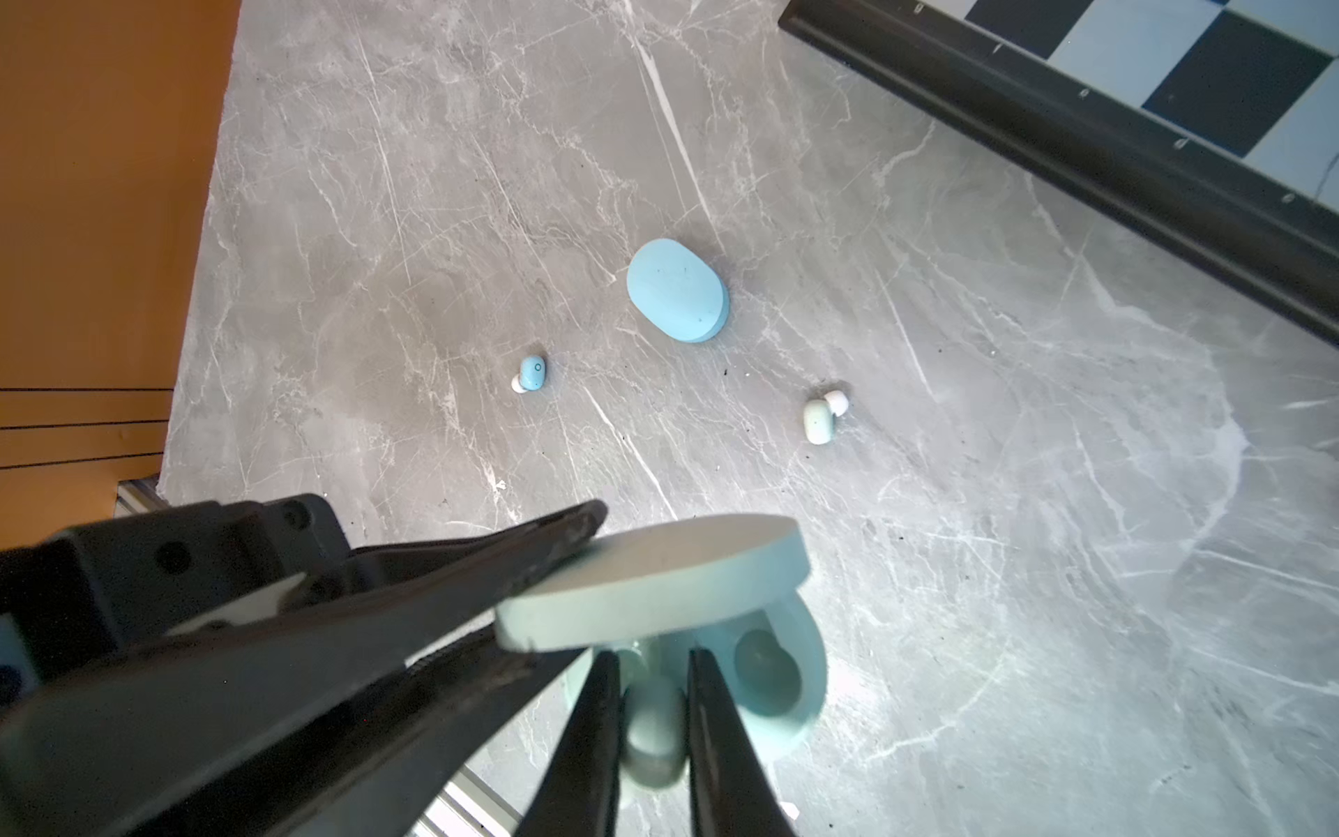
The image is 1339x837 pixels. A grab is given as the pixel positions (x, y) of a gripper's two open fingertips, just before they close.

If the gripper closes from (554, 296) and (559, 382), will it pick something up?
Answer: No

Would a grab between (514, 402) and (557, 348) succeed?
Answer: Yes

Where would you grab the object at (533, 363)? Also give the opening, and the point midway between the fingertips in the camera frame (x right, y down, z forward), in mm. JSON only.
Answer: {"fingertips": [[519, 358], [554, 398]], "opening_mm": 37, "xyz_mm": [-77, -16, 309]}

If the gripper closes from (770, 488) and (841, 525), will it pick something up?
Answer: No

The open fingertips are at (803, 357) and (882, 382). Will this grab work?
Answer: No

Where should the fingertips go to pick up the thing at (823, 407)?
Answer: [[787, 400], [861, 430]]

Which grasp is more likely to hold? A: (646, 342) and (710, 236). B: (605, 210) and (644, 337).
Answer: A

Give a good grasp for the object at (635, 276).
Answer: [[654, 344], [717, 247]]

